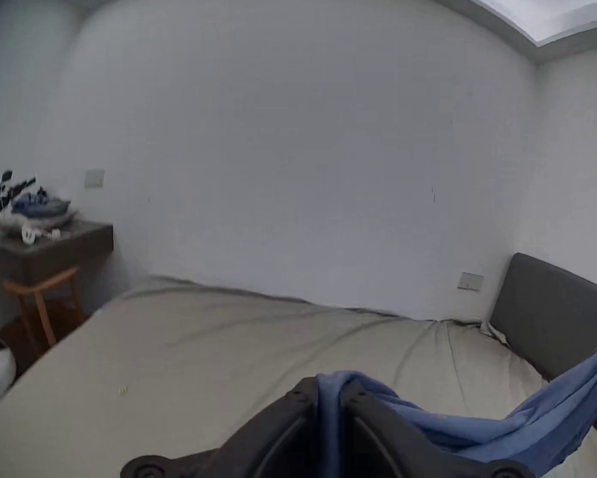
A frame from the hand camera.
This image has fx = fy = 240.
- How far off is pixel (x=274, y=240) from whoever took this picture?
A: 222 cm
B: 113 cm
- B
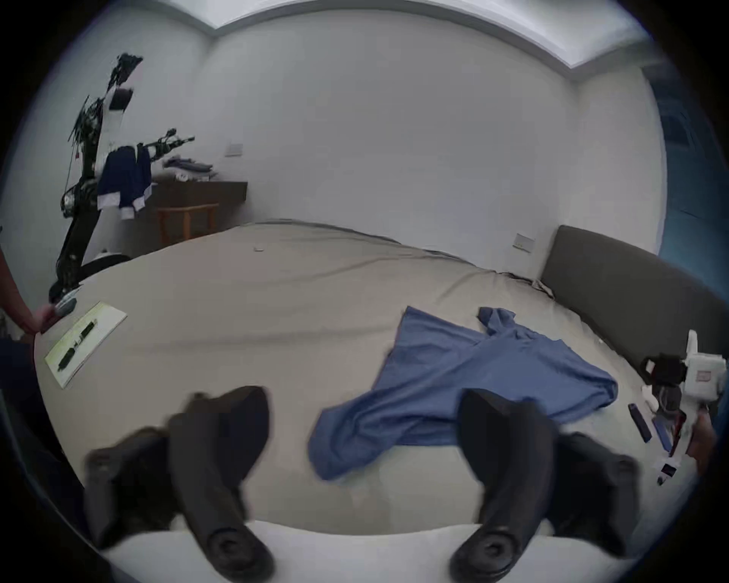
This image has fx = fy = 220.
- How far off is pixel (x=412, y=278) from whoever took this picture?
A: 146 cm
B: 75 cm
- B
